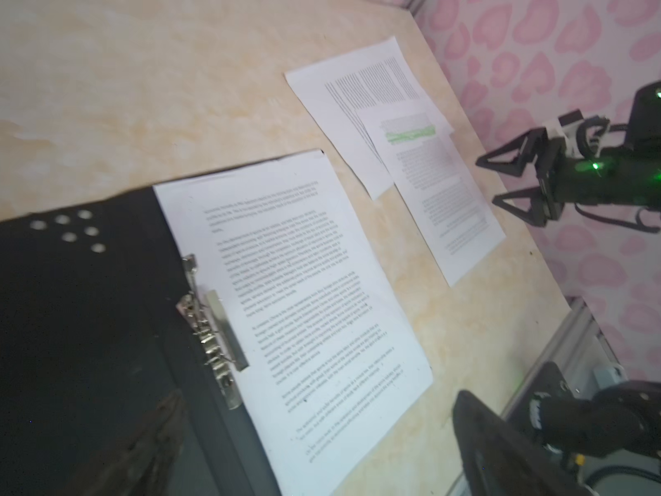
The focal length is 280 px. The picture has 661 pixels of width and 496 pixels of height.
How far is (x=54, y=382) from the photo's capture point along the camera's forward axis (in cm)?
18.6

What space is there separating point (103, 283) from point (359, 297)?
250mm

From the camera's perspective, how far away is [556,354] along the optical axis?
1.646ft

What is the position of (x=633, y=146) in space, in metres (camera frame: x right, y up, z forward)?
(0.358, 0.112, 0.347)

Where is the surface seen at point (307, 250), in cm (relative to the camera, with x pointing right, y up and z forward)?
(-2.8, -0.3, 31.5)

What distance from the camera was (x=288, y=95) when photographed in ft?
1.26

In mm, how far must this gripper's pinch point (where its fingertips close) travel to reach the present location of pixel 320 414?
205

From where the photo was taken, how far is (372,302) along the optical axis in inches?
13.50

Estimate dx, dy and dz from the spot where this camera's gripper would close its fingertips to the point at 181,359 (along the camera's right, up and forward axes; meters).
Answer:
(-0.120, -0.037, 0.133)

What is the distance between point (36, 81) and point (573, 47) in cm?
78.5

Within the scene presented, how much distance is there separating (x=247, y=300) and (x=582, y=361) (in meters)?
0.62

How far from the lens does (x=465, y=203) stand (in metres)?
0.52

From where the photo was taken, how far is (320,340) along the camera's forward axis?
0.967ft

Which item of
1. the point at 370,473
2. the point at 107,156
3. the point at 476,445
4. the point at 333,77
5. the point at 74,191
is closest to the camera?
the point at 476,445

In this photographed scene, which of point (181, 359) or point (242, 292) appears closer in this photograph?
point (181, 359)

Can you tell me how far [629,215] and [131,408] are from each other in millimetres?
787

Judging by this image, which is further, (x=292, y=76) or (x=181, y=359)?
(x=292, y=76)

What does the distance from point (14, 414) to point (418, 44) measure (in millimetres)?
803

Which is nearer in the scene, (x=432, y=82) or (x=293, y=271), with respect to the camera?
(x=293, y=271)

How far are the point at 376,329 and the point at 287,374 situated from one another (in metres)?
0.12

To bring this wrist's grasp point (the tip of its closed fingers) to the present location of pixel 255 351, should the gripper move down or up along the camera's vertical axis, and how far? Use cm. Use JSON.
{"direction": "down", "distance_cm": 4.0}

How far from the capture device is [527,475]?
0.209ft

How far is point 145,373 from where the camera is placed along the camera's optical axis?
21.3 centimetres

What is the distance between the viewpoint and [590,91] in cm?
52.5

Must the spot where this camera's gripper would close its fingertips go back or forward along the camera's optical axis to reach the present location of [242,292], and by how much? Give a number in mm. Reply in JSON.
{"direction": "forward", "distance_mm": 169}

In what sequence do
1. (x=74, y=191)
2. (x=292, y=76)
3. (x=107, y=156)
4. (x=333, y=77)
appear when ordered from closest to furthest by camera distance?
(x=74, y=191) < (x=107, y=156) < (x=292, y=76) < (x=333, y=77)

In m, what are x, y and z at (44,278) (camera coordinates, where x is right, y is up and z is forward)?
(-0.217, -0.022, 0.199)
